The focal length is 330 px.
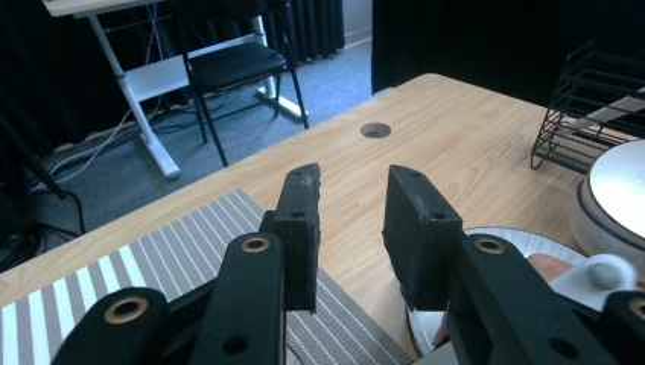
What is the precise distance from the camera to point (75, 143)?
5.902 ft

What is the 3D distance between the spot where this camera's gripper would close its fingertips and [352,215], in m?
0.288

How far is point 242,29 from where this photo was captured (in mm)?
2015

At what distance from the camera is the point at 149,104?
6.277 ft

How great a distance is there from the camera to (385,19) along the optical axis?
4.613 feet

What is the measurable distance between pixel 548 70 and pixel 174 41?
177.8cm

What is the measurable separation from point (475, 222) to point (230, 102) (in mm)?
1923

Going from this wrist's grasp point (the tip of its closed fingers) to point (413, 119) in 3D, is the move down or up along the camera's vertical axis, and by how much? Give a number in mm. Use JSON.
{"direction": "up", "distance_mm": 116}

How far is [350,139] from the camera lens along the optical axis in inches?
20.76

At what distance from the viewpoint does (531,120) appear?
52.5cm

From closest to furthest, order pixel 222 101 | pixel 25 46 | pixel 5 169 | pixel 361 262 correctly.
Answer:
1. pixel 361 262
2. pixel 5 169
3. pixel 25 46
4. pixel 222 101

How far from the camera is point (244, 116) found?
6.251 feet

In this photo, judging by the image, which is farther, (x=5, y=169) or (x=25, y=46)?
(x=25, y=46)

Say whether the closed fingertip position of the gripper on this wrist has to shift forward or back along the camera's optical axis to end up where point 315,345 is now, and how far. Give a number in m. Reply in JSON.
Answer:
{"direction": "forward", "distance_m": 0.169}

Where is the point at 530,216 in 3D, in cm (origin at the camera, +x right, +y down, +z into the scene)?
(23.6, 3.8, 37.4)

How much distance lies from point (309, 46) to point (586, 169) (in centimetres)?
222.1

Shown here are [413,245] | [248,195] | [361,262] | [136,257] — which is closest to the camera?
[413,245]

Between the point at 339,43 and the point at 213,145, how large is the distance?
4.519 ft

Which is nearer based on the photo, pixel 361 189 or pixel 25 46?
pixel 361 189

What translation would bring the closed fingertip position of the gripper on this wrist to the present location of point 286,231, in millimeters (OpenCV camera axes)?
(-18, 4, -38)

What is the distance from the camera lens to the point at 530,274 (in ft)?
0.203

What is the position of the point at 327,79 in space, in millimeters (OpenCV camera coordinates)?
(34, -691, 2206)

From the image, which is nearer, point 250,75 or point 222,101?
point 250,75

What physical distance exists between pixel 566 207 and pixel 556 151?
0.357 ft

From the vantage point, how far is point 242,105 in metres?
2.019

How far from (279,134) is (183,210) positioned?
1.333 meters

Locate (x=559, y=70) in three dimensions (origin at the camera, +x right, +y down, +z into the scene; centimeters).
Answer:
(85.9, -41.0, 119.0)
